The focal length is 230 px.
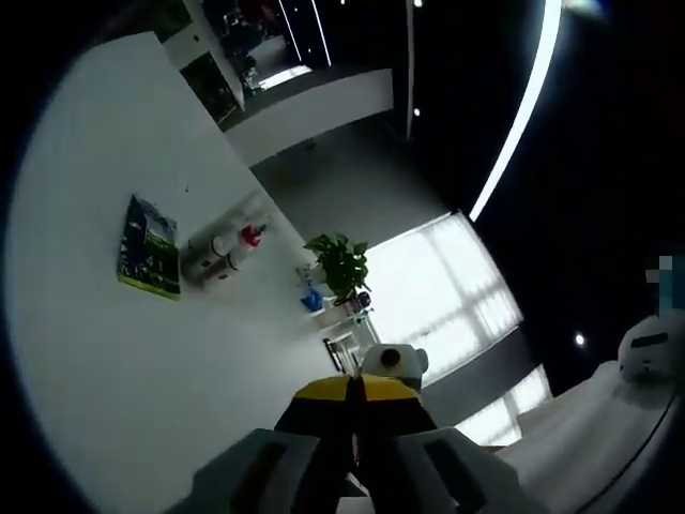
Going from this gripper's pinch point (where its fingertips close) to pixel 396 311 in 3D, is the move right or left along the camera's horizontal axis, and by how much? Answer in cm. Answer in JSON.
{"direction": "right", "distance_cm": 49.7}

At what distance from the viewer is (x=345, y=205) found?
285.4cm

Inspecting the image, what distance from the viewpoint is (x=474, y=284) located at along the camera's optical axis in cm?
244.6

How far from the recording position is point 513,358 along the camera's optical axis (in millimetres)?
2101

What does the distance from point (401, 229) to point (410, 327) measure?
3.828 feet

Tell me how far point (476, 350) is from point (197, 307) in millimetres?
2694

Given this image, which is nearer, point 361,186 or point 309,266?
point 309,266

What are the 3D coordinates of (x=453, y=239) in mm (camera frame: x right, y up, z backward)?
(1269, 401, -2631)

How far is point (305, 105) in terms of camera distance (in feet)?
6.756

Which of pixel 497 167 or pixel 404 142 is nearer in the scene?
pixel 497 167

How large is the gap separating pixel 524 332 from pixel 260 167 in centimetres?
451.9

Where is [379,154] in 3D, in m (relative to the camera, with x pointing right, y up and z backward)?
(0.406, 1.741, -3.052)

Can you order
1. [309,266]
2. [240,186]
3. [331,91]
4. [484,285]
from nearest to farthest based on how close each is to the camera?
[240,186] → [309,266] → [331,91] → [484,285]

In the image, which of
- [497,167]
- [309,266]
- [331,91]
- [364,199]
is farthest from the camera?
[364,199]

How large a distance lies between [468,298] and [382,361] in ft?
8.379

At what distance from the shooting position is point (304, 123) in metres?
2.281

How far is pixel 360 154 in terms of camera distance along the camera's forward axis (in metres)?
3.078

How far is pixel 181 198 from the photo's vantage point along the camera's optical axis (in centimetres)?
34.5

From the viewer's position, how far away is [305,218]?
2.856 metres

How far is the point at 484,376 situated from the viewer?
6.887ft

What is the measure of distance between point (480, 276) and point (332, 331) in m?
2.124

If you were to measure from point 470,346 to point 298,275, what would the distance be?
2.169m

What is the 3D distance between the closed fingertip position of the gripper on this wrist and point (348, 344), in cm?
122.8

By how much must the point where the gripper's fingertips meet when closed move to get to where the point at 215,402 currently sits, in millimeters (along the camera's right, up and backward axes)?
(-185, -129, -106)

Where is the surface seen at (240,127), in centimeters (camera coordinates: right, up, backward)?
(-126.3, 161.6, -194.5)

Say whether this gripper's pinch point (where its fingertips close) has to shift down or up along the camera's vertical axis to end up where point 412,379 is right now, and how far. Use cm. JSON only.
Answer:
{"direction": "down", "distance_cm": 7.1}
